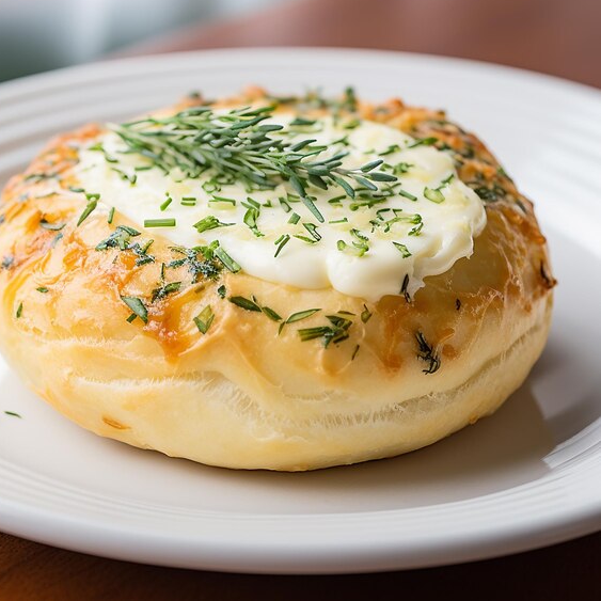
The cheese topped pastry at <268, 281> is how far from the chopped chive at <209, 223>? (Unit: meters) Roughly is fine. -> 0.02 m
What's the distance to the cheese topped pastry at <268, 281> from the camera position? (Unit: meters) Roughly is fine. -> 0.29 m
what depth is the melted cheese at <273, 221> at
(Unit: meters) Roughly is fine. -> 0.31 m
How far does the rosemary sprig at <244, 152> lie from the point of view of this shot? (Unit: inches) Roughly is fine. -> 13 in
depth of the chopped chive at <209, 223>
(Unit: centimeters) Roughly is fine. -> 30 cm
